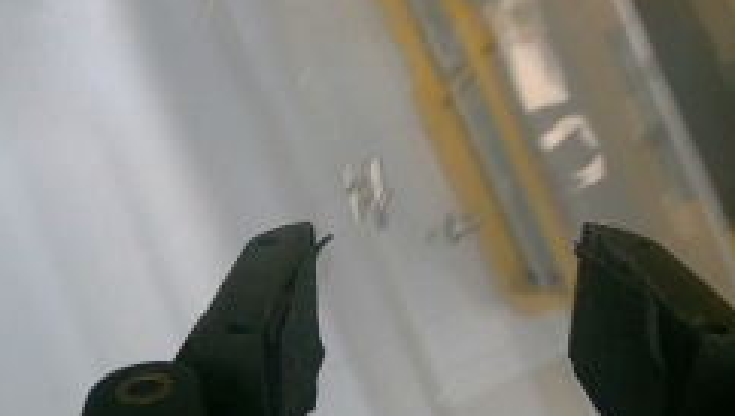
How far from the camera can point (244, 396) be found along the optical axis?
0.247 feet

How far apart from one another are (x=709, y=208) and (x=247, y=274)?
9.3cm

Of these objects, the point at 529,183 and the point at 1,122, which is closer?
the point at 529,183

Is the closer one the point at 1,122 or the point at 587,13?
the point at 587,13

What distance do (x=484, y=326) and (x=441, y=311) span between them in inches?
1.18

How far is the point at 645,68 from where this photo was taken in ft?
0.430

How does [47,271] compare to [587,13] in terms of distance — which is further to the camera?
[47,271]

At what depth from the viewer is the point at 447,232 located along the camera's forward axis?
16.73 inches

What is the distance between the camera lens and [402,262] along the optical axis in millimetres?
421

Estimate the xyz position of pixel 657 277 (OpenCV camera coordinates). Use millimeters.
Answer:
(39, 9, 86)

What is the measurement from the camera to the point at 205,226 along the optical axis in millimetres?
412

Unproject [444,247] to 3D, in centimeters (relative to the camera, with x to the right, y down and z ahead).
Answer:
(5.0, 2.6, 42.4)

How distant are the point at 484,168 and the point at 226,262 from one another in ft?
0.552

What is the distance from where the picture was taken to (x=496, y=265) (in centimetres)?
41.0

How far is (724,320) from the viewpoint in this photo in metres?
0.075

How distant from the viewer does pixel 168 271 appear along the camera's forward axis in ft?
1.338

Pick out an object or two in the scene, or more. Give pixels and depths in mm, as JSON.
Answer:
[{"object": "drawer", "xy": [420, 92], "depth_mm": 414}]

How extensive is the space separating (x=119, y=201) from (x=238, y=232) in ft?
0.240
